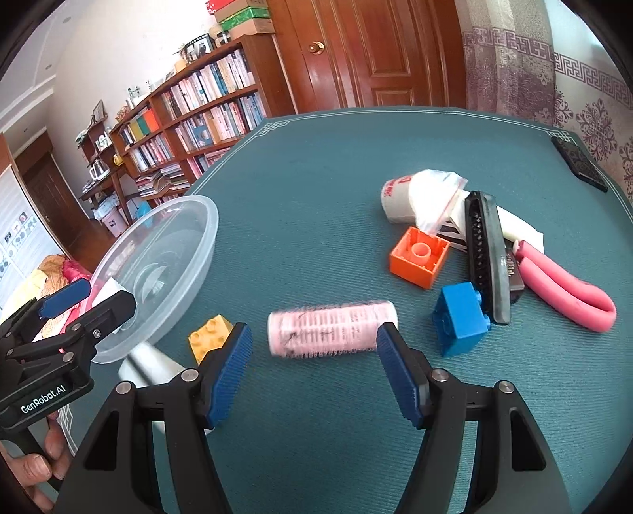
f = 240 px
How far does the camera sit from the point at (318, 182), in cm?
27.1
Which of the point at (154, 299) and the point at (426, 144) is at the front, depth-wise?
point at (154, 299)
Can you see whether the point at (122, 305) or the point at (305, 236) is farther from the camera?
point at (305, 236)
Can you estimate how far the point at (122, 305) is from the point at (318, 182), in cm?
23.3
